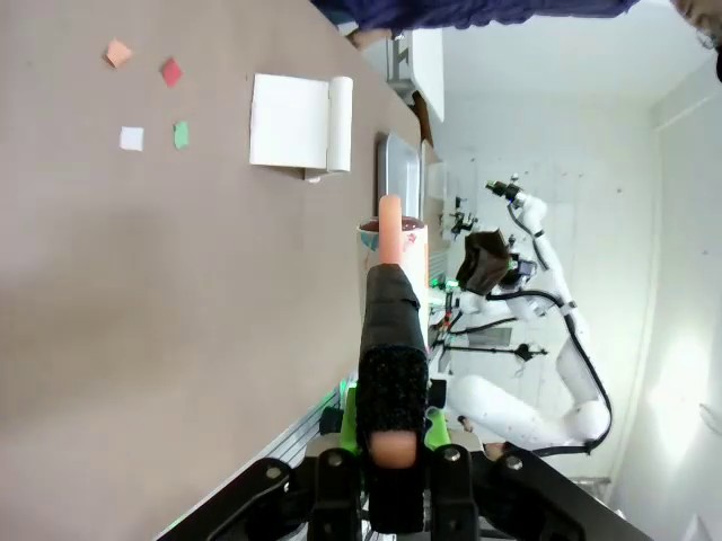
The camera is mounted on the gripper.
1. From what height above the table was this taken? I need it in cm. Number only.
25.4
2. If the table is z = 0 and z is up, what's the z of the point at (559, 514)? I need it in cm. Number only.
27.6
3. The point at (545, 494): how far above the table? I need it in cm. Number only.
27.2
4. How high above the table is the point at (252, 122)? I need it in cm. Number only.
0.0
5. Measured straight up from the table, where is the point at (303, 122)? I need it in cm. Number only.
4.5
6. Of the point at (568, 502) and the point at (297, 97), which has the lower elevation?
point at (297, 97)
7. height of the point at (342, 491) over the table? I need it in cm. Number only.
22.5
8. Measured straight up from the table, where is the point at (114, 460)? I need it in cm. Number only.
0.0
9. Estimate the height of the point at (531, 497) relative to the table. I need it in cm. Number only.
26.9
